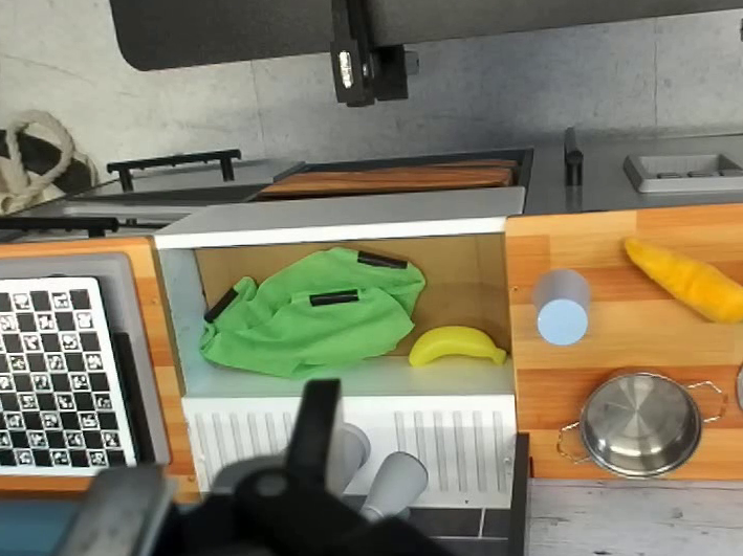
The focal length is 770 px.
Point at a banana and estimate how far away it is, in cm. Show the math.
Pixel: (456, 343)
Opposite edges: (412, 347), (495, 344)
Apparent size = √((495 − 412)² + (347 − 344)²) = 83 px
Actual size ≈ 8.7 cm
Depth = focal length × actual size / apparent size = 770 × 8.7 / 83 = 80.7 cm
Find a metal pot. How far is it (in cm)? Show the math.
Pixel: (639, 422)
Opposite edges: (632, 477), (649, 372)
Apparent size = √((649 − 632)² + (477 − 372)²) = 106 px
Actual size ≈ 9.5 cm
Depth = focal length × actual size / apparent size = 770 × 9.5 / 106 = 69.0 cm
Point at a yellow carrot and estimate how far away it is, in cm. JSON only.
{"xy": [691, 283], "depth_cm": 59.4}
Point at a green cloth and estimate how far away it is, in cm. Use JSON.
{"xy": [320, 313], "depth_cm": 78.2}
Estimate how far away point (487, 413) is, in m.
0.714
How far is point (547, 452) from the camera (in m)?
0.710
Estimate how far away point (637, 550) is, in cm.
61.9
